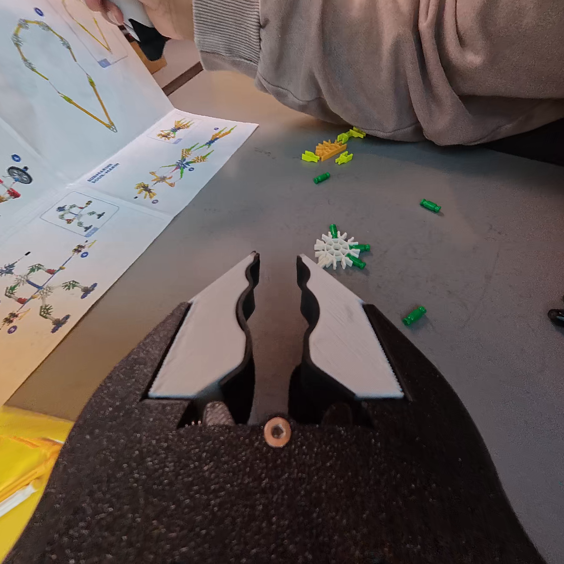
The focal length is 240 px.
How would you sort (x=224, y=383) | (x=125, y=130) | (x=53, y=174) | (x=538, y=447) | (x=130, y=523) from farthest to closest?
1. (x=125, y=130)
2. (x=53, y=174)
3. (x=538, y=447)
4. (x=224, y=383)
5. (x=130, y=523)

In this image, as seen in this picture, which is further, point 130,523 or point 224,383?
point 224,383

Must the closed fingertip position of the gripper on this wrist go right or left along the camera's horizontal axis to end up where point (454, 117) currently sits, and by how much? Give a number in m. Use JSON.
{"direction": "right", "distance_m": 0.166}

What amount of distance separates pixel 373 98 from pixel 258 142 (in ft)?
0.455

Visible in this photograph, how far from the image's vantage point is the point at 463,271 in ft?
0.619

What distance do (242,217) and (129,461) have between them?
21.4 centimetres

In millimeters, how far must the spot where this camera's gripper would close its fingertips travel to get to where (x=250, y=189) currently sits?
141

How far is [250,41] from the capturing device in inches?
9.04

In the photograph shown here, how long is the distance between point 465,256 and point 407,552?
0.216 meters

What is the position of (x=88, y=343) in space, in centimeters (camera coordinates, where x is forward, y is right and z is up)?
(17.9, -14.6, -4.7)

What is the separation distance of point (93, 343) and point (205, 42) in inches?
11.47

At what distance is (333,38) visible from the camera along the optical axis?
0.222 metres

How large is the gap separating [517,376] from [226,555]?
0.192 m

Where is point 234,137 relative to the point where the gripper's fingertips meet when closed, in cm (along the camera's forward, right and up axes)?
(16.1, -6.3, 17.7)

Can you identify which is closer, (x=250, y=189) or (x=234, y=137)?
(x=250, y=189)

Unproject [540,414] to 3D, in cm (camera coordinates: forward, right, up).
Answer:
(13.7, 15.0, -7.7)

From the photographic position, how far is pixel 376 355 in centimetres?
7.5

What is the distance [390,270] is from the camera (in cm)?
19.4

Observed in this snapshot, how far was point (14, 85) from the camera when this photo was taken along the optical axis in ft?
0.752

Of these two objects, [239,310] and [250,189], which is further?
[250,189]

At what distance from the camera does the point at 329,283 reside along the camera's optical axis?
0.357 ft

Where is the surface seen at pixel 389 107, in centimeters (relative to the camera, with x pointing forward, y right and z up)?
(24.8, 11.3, 18.2)

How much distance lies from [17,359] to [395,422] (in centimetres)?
25.4

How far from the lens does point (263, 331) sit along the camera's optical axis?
0.175 metres

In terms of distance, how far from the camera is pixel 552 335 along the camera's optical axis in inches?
6.26

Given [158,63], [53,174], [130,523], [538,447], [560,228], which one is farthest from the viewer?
[158,63]

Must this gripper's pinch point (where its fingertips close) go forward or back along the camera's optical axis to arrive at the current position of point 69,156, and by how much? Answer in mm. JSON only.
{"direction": "forward", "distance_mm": 120}
